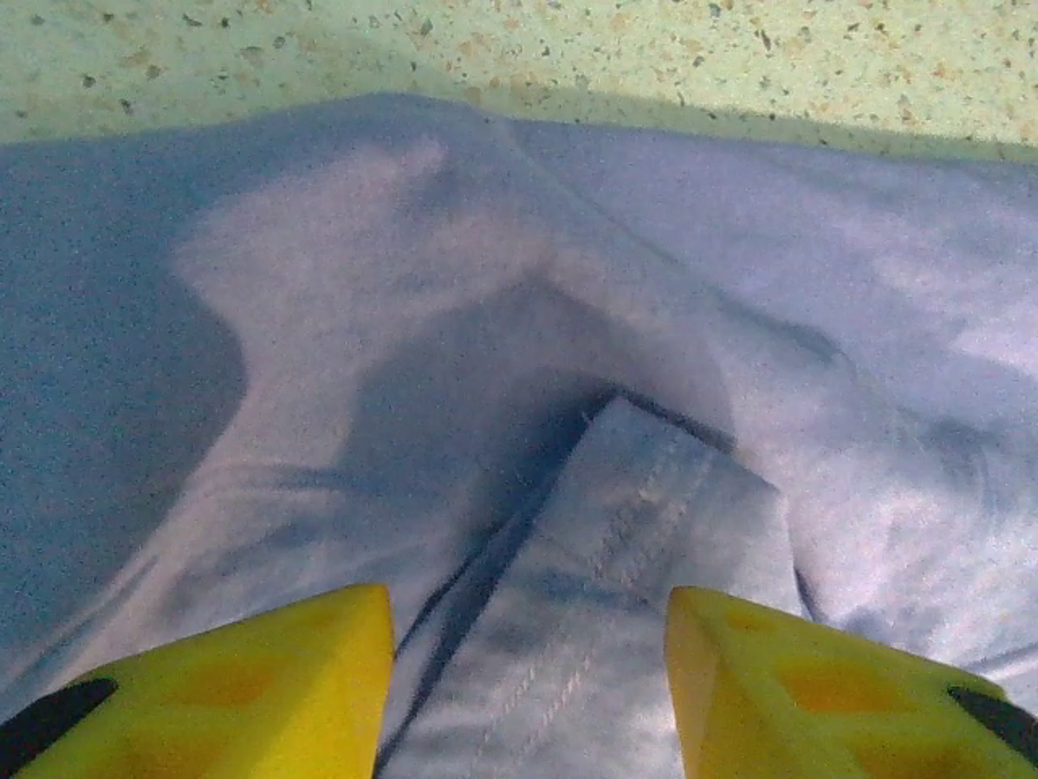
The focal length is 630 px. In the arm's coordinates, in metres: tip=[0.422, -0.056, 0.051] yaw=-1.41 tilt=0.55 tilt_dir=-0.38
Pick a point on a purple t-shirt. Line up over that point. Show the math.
Purple t-shirt: at (602, 536)
Where the gripper would land: (495, 582)
Gap right in the picture ≈ 0.018 m
Gap up in the picture ≈ 0.008 m
Picture right, in the arm's axes = (cos(yaw), sin(yaw)) = (cos(-1.41), sin(-1.41)) = (0.160, -0.987)
Picture up, in the arm's axes = (-sin(yaw), cos(yaw)) = (0.987, 0.160)
Move = gap right × picture right + gap up × picture up = 0.018 × (0.160, -0.987) + 0.008 × (0.987, 0.160) = (0.011, -0.016) m
Target = tip + move = (0.422, -0.056) + (0.011, -0.016) = (0.433, -0.072) m
Length of the move = √(0.011² + (-0.016)²) = 0.019 m
Lined up to begin with (within 0.02 m)? 0.019 < 0.02, so yes
